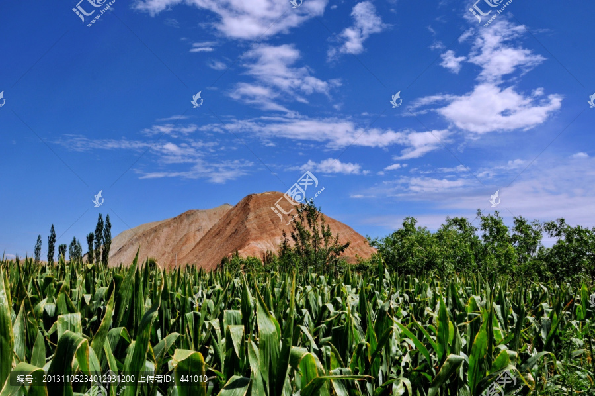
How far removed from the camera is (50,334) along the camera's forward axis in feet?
7.04

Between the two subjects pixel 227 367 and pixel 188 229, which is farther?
pixel 188 229

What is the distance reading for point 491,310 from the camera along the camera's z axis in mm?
1924

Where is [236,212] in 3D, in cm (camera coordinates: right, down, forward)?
(-1115, 271, 6662)

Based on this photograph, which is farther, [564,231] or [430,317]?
[564,231]

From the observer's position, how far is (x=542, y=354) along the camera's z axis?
7.06 feet

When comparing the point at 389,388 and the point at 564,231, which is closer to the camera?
the point at 389,388

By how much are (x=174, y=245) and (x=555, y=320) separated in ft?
250

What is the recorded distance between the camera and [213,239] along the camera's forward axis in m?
63.4

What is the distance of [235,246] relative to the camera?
179 feet

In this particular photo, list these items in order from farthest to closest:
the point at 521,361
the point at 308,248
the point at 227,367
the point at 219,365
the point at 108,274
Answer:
1. the point at 308,248
2. the point at 108,274
3. the point at 521,361
4. the point at 219,365
5. the point at 227,367

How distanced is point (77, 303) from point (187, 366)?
2048mm

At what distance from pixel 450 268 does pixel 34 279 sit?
44.2 ft

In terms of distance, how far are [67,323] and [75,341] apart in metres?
0.79

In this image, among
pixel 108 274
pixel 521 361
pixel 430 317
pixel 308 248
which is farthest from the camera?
pixel 308 248

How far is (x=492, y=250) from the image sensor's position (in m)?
18.0

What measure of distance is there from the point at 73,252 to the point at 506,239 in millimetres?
49354

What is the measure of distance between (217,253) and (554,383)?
187 ft

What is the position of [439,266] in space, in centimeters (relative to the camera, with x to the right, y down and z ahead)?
(575, 276, 1474)

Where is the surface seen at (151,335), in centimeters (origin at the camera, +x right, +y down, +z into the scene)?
(-85, 80, 214)

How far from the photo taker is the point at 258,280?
4.66m

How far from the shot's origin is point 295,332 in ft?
6.76

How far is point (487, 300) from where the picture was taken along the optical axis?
103 inches
